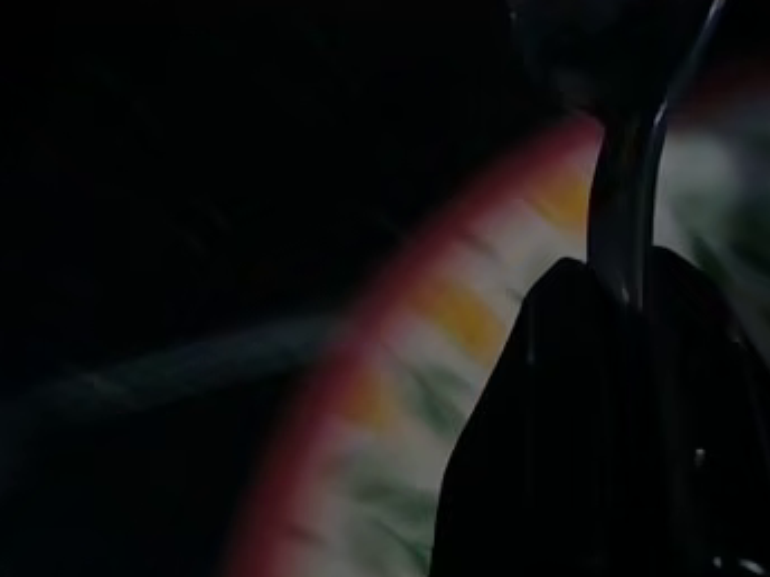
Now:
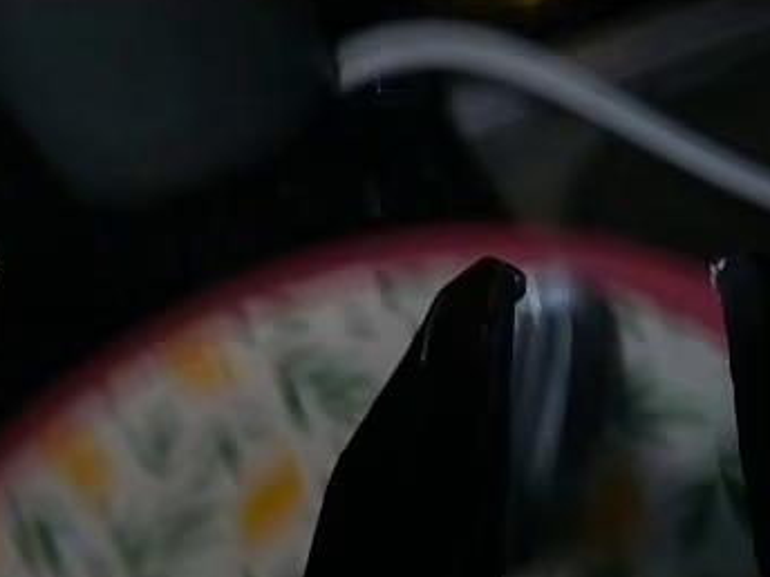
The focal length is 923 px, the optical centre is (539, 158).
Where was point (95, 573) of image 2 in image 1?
hidden
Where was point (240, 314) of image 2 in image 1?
hidden
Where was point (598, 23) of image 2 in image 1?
out of view
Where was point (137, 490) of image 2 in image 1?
hidden
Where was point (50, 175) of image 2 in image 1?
out of view
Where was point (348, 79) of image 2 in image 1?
out of view
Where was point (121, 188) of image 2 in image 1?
out of view
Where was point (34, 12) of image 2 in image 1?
out of view
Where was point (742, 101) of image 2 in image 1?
out of view
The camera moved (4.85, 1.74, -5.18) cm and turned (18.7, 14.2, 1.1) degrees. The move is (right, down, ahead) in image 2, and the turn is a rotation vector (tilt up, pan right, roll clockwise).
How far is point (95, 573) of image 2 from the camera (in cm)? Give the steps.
Match in image 1: hidden, so can't triangulate
Depth by eye ≈ 19.0 cm
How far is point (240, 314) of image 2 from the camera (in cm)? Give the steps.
Match in image 1: hidden, so can't triangulate
Depth by eye ≈ 23.1 cm
